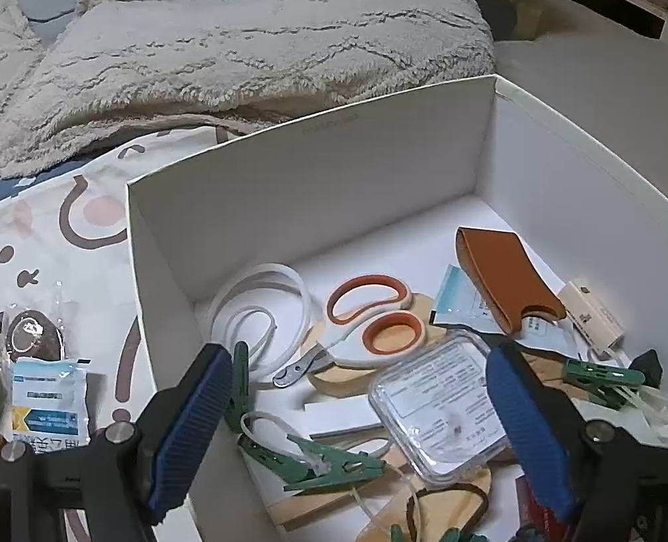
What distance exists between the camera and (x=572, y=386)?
8.12 inches

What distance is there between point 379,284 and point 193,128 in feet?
0.843

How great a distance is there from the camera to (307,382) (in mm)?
246

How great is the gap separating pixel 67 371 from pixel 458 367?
247 millimetres

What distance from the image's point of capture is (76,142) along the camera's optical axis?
1.245 feet

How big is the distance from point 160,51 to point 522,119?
1.324 feet

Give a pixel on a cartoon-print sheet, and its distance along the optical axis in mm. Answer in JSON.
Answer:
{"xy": [50, 247], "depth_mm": 318}

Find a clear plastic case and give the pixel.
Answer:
[443, 405]

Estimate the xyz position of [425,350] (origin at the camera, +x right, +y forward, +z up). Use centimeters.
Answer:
(5.1, 22.2, -4.5)

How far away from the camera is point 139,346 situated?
0.262 m

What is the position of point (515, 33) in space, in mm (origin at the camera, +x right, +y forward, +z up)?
(344, 623, 450)

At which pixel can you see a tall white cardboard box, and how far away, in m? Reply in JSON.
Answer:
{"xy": [308, 161], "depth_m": 0.243}

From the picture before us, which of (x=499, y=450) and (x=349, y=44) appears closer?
(x=499, y=450)

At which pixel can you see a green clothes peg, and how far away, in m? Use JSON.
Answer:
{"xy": [330, 459], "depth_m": 0.187}

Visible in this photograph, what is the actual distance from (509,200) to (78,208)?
1.302ft

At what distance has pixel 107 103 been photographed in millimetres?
363

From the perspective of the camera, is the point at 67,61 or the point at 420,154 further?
the point at 67,61

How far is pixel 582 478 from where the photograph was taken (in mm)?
61

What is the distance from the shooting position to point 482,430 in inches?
7.38

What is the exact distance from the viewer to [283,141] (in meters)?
0.226

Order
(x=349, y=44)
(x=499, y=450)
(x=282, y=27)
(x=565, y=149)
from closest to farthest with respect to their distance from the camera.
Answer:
1. (x=499, y=450)
2. (x=565, y=149)
3. (x=349, y=44)
4. (x=282, y=27)
